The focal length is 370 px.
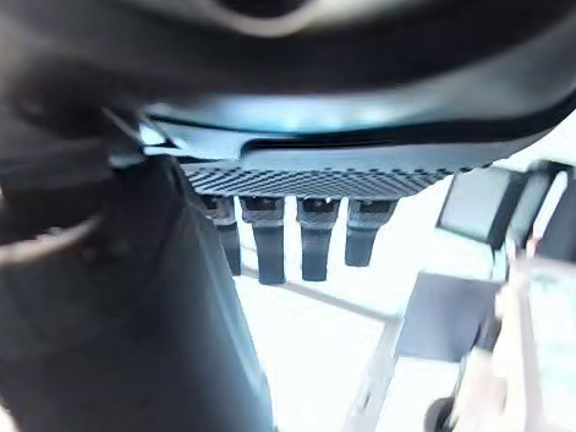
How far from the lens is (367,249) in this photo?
169 mm

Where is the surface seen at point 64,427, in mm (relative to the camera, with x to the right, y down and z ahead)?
(-33, 31, 56)

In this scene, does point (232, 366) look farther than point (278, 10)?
Yes

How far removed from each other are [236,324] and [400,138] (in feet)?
0.149

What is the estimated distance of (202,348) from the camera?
0.062 meters

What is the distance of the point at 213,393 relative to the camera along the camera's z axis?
2.51 inches

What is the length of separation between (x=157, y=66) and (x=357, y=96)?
2.6cm

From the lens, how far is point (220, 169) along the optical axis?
77 mm

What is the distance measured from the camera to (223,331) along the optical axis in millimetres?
66

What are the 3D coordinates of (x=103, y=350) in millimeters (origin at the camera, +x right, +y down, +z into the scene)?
(-26, 19, 54)

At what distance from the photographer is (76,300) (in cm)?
5.2

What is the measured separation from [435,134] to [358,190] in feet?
0.136

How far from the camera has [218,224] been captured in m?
0.147

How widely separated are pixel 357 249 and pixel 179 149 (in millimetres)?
122

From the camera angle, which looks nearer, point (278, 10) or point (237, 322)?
point (278, 10)

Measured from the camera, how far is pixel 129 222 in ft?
0.178

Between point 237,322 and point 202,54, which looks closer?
point 202,54

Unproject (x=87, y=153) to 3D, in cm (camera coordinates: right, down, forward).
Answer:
(-2.7, -0.8, 5.3)

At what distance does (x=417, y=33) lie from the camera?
4.5 cm

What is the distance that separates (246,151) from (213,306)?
2.8 centimetres
